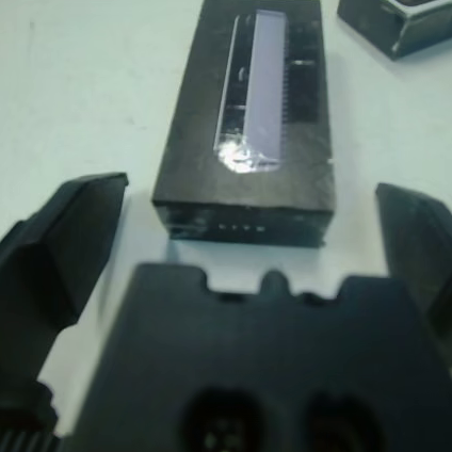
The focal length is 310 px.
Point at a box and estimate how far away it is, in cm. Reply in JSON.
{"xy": [245, 175], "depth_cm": 9.4}
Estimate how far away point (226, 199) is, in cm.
9.0
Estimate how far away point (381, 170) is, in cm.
12.4
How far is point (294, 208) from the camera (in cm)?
8.9
